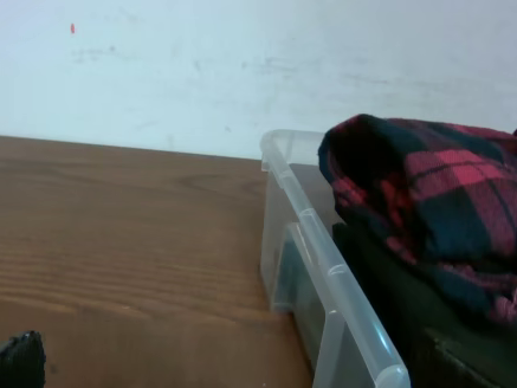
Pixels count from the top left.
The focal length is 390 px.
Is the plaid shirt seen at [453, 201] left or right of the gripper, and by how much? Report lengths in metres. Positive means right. 0.118
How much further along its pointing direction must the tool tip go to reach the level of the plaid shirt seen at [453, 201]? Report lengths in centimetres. 10.4
